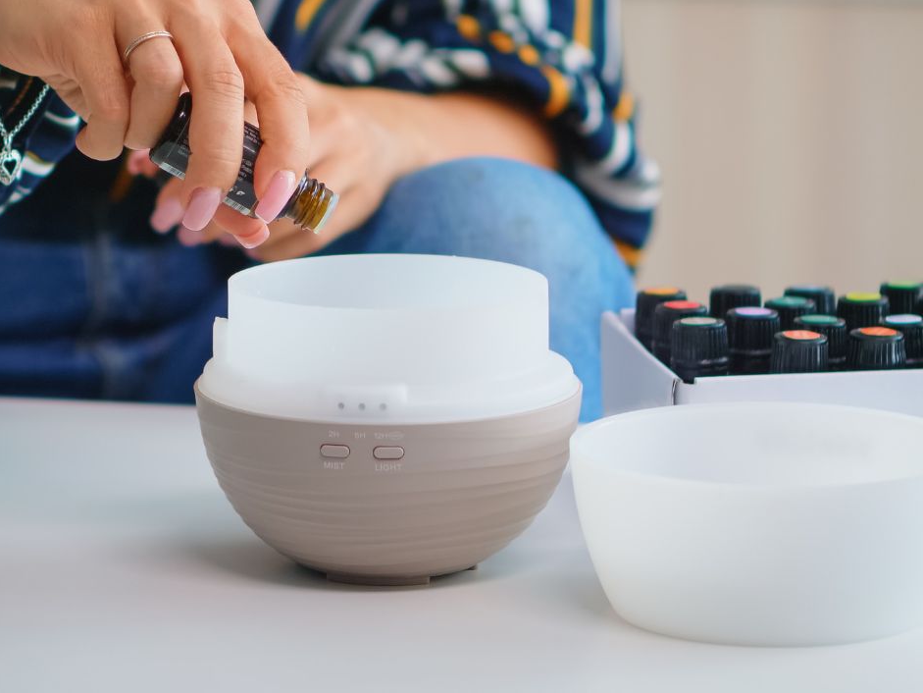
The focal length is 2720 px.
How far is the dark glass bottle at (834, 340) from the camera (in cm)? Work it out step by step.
Edges: (799, 316), (841, 366)
True size ≈ 2.4 cm
Size in pixels = sqrt((841 - 799)^2 + (366 - 316)^2) = 65 px
Distance = focal length * true size / size in pixels = 2720 * 2.4 / 65 = 100.4 cm
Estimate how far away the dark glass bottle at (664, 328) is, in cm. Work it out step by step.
Edges: (700, 303), (658, 358)
True size ≈ 2.6 cm
Size in pixels = sqrt((700 - 658)^2 + (358 - 303)^2) = 69 px
Distance = focal length * true size / size in pixels = 2720 * 2.6 / 69 = 102.5 cm
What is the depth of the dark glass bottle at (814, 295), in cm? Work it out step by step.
Edges: (784, 293), (835, 297)
True size ≈ 2.0 cm
Size in pixels = sqrt((835 - 784)^2 + (297 - 293)^2) = 51 px
Distance = focal length * true size / size in pixels = 2720 * 2.0 / 51 = 106.7 cm
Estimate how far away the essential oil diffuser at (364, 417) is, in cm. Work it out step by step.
Edges: (197, 412), (580, 412)
True size ≈ 12.8 cm
Size in pixels = 580 - 197 = 383 px
Distance = focal length * true size / size in pixels = 2720 * 12.8 / 383 = 90.9 cm
